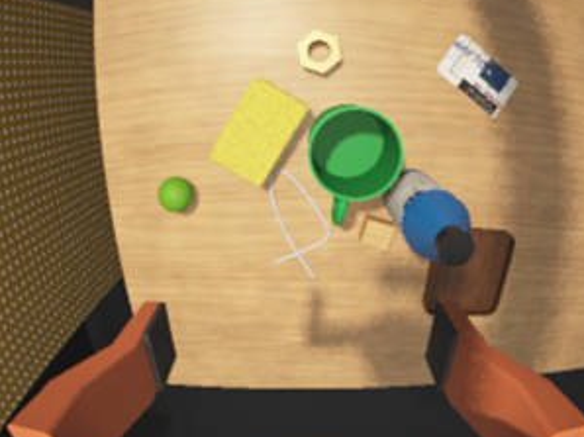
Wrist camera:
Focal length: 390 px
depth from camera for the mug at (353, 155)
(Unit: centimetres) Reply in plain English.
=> I'd say 40.5 centimetres.
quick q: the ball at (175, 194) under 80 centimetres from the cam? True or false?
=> True
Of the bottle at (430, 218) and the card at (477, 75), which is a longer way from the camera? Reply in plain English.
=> That's the card.
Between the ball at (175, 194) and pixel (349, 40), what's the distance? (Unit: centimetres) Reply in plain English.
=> My estimate is 24.0 centimetres.
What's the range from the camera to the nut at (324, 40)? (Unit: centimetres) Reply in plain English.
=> The nut at (324, 40) sits about 35.4 centimetres away.
